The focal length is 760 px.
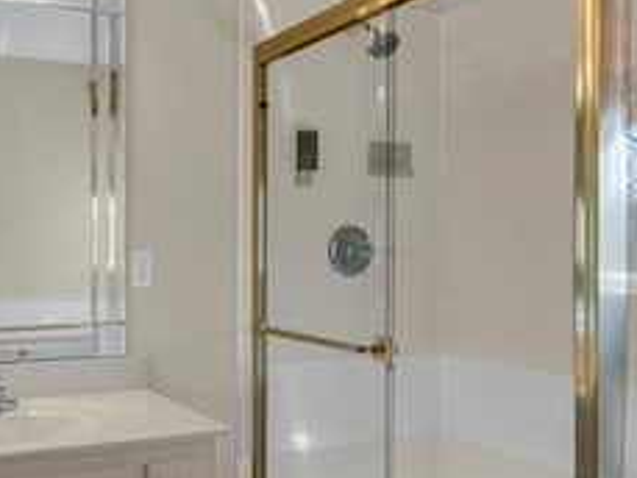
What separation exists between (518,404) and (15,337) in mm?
1556

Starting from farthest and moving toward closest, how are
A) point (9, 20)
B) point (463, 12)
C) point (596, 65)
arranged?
point (463, 12) > point (9, 20) > point (596, 65)

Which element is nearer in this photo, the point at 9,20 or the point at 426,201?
the point at 9,20

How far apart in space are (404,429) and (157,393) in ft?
2.95

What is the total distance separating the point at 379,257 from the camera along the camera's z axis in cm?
248

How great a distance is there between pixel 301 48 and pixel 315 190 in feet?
1.46

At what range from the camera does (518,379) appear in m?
2.52

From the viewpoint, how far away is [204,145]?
2354 millimetres

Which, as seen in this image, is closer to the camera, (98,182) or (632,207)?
(632,207)

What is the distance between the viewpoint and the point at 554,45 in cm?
232

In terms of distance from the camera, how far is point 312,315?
247 centimetres

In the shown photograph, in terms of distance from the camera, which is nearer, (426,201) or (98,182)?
(98,182)

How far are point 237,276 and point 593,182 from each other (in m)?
1.22

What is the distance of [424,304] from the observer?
2675mm

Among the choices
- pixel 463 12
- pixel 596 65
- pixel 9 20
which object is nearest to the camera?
pixel 596 65

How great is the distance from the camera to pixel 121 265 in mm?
2170

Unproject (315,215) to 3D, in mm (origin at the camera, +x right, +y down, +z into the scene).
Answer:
(-29, -74, 2476)

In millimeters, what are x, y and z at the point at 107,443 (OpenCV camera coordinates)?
(-464, 445, 1580)

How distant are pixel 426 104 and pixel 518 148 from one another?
324 mm

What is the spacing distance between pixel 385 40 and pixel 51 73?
0.99m

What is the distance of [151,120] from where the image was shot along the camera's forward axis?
7.36 feet

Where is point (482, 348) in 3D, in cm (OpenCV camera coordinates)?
(51, 36, 262)

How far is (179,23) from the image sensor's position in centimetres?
231
